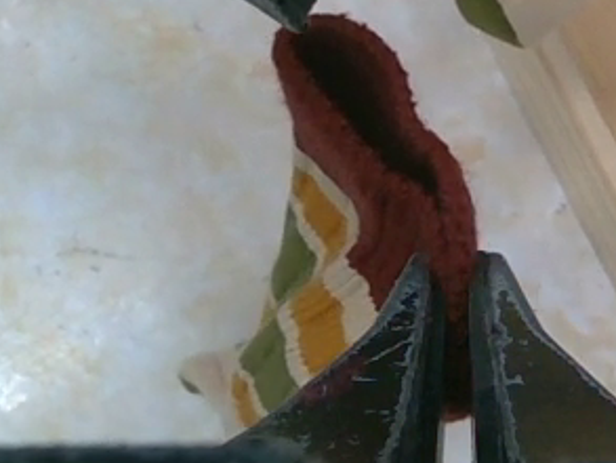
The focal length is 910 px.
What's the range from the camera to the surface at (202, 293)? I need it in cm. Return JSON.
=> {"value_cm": 44.9}
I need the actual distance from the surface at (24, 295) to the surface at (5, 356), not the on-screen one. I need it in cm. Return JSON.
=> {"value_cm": 2.7}
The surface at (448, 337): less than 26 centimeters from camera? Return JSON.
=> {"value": true}
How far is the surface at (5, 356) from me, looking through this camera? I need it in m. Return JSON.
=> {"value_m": 0.442}
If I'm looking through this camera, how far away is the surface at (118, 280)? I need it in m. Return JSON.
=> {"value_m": 0.449}
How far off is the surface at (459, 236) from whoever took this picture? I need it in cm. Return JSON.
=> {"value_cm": 13.6}
